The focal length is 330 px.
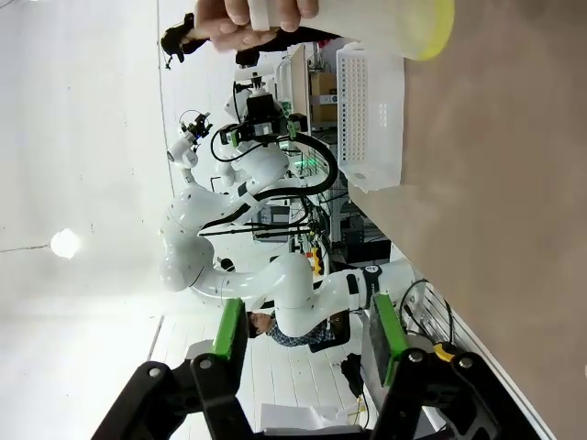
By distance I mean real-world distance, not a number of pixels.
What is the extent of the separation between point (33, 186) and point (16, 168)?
1.579 ft

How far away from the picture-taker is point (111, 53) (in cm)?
385.7

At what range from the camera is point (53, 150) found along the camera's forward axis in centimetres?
414.8

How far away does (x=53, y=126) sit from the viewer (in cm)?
402.3

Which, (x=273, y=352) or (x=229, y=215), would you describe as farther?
(x=273, y=352)

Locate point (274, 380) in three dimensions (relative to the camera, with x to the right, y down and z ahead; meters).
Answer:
(-0.200, 1.499, 2.925)

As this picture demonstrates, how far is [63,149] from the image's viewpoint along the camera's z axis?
4.191m

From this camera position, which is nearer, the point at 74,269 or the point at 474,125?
the point at 474,125

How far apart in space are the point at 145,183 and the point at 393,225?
4716 millimetres

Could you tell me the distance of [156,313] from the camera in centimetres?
386.0

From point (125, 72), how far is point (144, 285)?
122.98 inches

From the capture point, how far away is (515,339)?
325mm

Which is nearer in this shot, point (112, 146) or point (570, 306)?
point (570, 306)

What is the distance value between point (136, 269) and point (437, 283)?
5.208 meters

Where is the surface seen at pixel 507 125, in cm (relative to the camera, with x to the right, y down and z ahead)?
(24.5, -11.4, 31.6)

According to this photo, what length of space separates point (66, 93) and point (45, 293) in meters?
3.097

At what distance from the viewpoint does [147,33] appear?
384.0 cm

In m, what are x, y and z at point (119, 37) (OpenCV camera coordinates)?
(-2.554, -2.715, 3.786)

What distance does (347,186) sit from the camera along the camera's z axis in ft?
6.229

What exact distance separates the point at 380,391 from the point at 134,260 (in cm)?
500.5

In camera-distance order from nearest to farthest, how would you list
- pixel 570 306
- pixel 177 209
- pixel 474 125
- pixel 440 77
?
pixel 570 306, pixel 474 125, pixel 440 77, pixel 177 209

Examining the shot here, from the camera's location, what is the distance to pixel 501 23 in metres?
0.279

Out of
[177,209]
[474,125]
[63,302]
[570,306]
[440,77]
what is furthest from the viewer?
[63,302]
